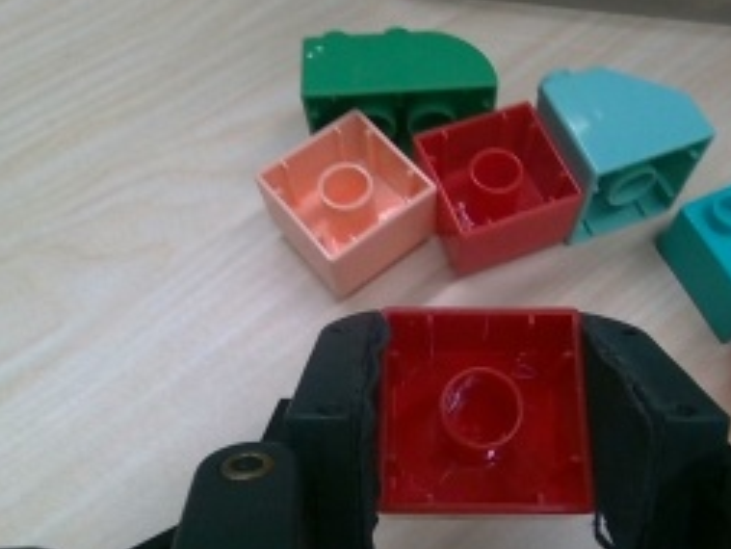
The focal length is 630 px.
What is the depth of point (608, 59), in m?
0.20
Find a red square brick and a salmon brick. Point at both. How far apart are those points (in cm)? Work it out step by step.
Red square brick: pixel (478, 408), depth ≈ 10.5 cm
Salmon brick: pixel (345, 203), depth ≈ 15.7 cm
Difference across the image ≈ 5.4 cm
Depth difference = 15.7 - 10.5 = 5.2 cm
Straight-line distance = √(difference across the image² + depth difference²) = √(5.4² + 5.2²) = 7.5 cm
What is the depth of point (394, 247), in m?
0.16
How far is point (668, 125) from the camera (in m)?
0.14
